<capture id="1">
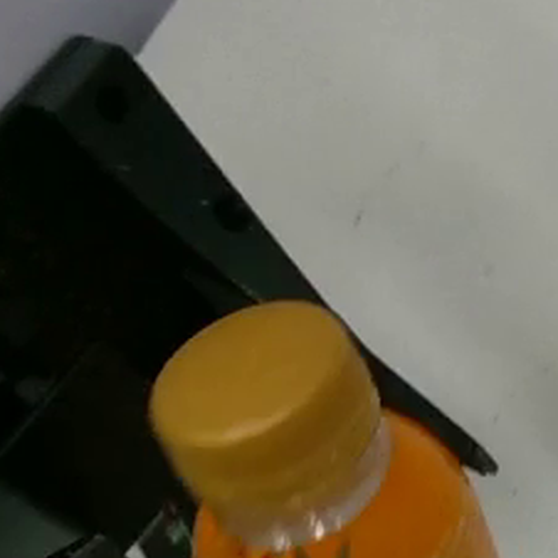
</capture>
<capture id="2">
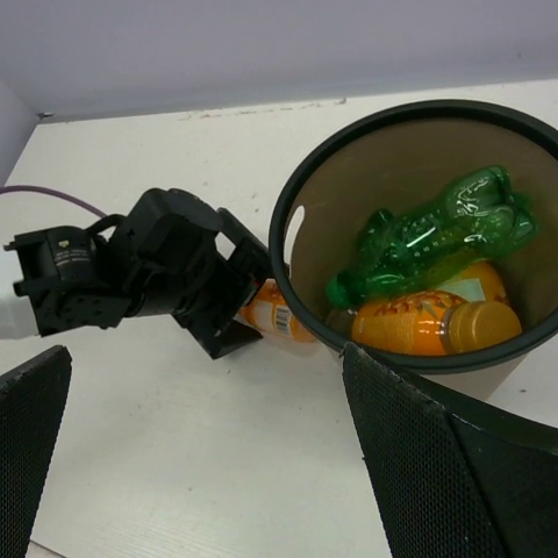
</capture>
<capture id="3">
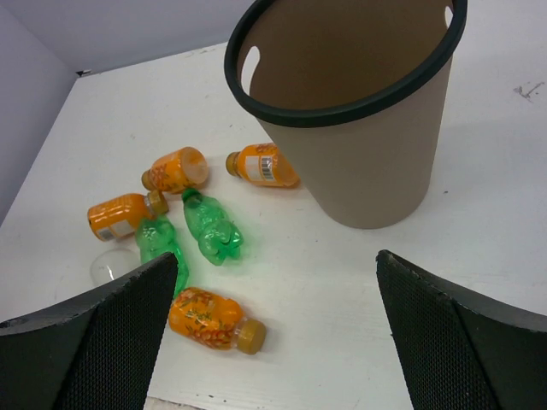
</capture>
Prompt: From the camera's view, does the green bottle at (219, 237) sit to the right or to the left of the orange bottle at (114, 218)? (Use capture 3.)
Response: right

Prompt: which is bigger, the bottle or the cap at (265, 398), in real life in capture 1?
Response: the bottle

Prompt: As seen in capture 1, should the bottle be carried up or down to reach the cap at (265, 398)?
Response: up

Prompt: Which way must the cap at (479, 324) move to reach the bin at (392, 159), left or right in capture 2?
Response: left

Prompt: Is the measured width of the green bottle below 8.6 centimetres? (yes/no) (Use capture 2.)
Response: yes

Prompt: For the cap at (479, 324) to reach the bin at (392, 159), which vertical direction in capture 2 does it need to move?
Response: up

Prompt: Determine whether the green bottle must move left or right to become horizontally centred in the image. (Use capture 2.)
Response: left

